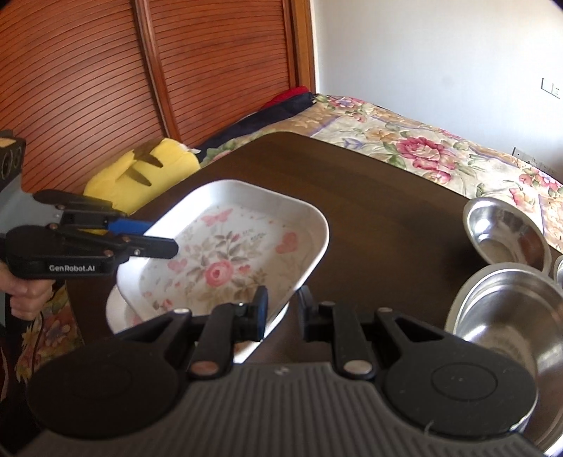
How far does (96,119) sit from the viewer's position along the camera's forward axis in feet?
2.019

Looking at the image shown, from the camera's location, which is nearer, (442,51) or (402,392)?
(402,392)

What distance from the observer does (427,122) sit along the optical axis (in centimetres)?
167.1

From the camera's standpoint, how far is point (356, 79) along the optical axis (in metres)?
1.829

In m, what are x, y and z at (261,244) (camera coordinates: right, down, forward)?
(-0.016, 0.009, 0.188)

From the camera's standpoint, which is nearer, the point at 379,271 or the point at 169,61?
the point at 379,271

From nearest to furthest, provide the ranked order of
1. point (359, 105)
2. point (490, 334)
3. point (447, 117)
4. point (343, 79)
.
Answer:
point (490, 334)
point (359, 105)
point (447, 117)
point (343, 79)

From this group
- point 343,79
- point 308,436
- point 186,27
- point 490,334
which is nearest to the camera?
point 308,436

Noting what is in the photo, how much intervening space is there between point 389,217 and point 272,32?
110.4 cm

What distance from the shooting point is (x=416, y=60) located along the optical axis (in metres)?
1.411

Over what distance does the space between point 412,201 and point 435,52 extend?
1.792 m

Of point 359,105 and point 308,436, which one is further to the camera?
point 359,105

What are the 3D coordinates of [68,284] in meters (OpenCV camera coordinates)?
(-0.296, 0.072, 0.263)

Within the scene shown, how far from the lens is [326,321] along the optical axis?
0.093 metres

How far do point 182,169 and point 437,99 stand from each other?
6.004ft

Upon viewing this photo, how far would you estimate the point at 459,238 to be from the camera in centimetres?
26.3

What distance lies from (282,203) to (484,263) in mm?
241

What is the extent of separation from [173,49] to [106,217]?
801mm

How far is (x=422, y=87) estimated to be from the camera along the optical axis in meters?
1.523

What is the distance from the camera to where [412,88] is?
1.578m

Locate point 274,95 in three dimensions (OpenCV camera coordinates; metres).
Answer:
(-0.044, -0.658, 1.134)

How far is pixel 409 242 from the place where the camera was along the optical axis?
0.882 feet

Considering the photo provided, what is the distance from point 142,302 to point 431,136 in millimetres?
1255
